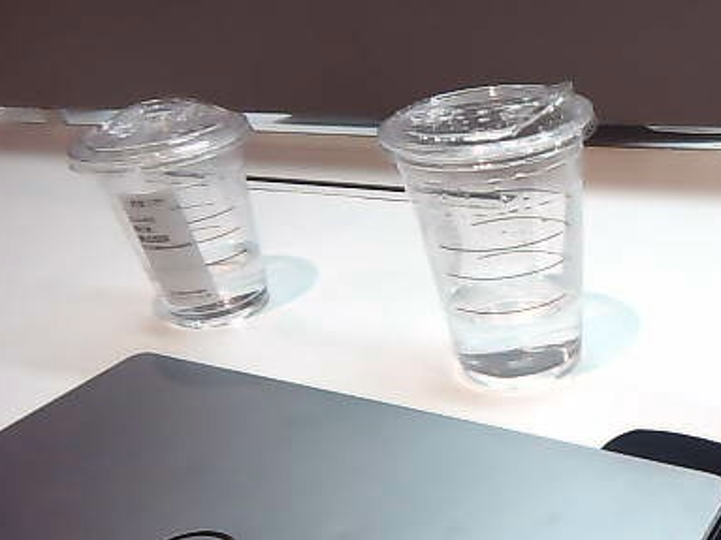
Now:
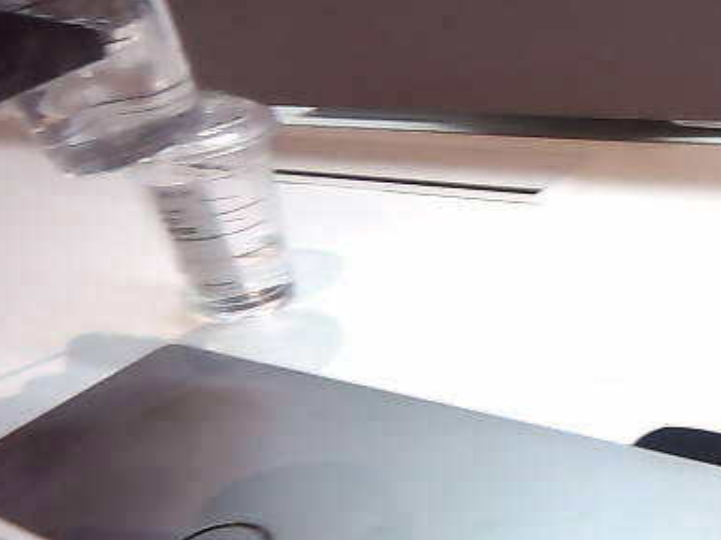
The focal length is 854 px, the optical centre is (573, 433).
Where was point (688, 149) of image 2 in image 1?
[663, 154]
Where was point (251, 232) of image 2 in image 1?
[223, 239]
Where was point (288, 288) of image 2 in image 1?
[262, 296]
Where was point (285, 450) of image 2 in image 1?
[253, 458]
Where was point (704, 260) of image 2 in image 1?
[677, 264]
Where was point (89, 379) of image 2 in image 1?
[57, 390]
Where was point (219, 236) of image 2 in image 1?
[191, 243]
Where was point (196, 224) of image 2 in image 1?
[168, 232]
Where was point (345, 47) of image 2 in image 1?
[319, 54]
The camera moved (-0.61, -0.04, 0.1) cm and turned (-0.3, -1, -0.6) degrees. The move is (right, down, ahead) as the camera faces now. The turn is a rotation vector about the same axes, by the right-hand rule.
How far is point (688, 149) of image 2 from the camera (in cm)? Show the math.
In image 1: (663, 154)
Lens distortion: small
Without the rotation = (663, 154) rotated by (0.3, 1, 0.6) degrees = (681, 150)
Disparity in x = 681 - 688 = -7 px, too small to triangulate
Depth by eye ≈ 71.6 cm
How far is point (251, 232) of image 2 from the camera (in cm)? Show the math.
In image 1: (223, 239)
Lens distortion: small
Without the rotation = (223, 239) rotated by (0.3, 1, 0.6) degrees = (242, 232)
Disparity in x = 242 - 251 = -9 px, too small to triangulate
Depth by eye ≈ 49.2 cm
